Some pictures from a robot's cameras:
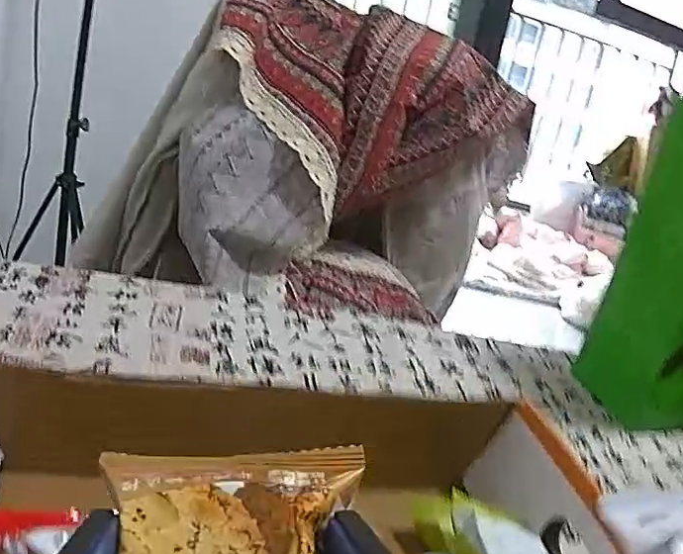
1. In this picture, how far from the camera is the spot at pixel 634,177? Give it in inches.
143.8 inches
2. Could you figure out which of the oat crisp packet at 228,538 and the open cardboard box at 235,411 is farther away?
the open cardboard box
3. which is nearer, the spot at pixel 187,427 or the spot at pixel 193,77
the spot at pixel 187,427
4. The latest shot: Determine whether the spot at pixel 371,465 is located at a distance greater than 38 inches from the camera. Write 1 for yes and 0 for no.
0
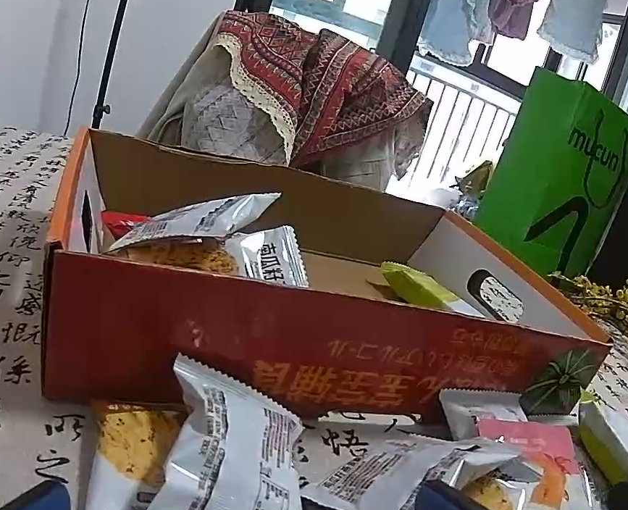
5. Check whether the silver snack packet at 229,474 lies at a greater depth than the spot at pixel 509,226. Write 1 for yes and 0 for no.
0
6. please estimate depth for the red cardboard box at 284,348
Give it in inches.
8.8 inches
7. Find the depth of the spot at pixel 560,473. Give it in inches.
9.6 inches
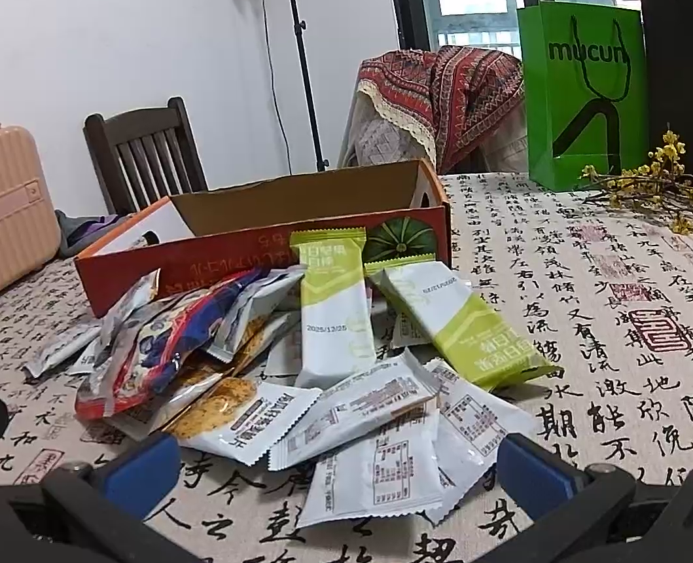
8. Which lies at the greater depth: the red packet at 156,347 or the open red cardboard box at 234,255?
the open red cardboard box
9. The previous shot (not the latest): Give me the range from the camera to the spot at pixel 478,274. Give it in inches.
17.2 inches
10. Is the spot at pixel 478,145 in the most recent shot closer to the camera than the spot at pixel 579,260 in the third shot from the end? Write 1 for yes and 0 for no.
1
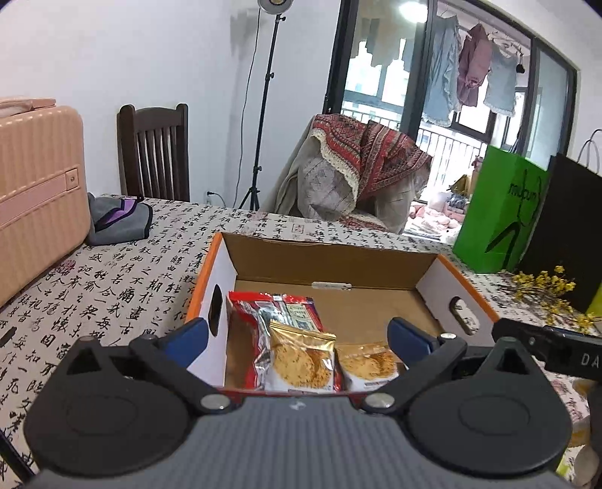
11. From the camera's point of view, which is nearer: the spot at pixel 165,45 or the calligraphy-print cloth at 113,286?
the calligraphy-print cloth at 113,286
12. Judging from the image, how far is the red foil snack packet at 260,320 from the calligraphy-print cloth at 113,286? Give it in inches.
8.7 inches
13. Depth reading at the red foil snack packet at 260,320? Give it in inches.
10.3 inches
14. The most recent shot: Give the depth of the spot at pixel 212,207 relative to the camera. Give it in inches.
23.9 inches
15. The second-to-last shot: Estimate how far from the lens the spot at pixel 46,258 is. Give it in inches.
26.1 inches
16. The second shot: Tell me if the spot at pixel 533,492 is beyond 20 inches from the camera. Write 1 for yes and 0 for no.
0
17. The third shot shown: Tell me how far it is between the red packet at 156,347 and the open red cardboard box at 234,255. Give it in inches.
4.9 inches
